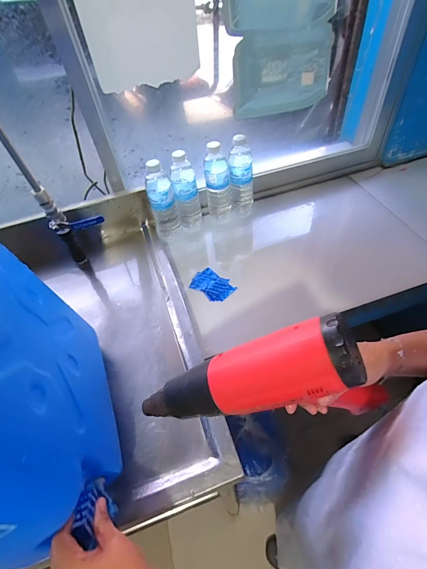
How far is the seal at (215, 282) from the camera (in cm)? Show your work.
Endpoints: (195, 275), (229, 296)
True size ≈ 9.2 cm
Size in the image = √((229 - 195)² + (296 - 275)²) = 40 px
Focal length ≈ 310 px
Distance = focal length · true size / size in the image = 310 · 9.2 / 40 = 71.3 cm
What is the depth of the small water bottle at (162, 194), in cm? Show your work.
Endpoints: (151, 159), (170, 236)
True size ≈ 19.1 cm
Size in the image = √((170 - 151)² + (236 - 159)²) = 79 px
Distance = focal length · true size / size in the image = 310 · 19.1 / 79 = 74.9 cm
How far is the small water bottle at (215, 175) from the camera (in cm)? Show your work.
Endpoints: (212, 141), (221, 216)
True size ≈ 19.1 cm
Size in the image = √((221 - 212)² + (216 - 141)²) = 76 px
Distance = focal length · true size / size in the image = 310 · 19.1 / 76 = 77.9 cm
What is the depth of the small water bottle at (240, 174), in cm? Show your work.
Endpoints: (239, 134), (242, 215)
True size ≈ 20.7 cm
Size in the image = √((242 - 239)² + (215 - 134)²) = 81 px
Distance = focal length · true size / size in the image = 310 · 20.7 / 81 = 79.2 cm
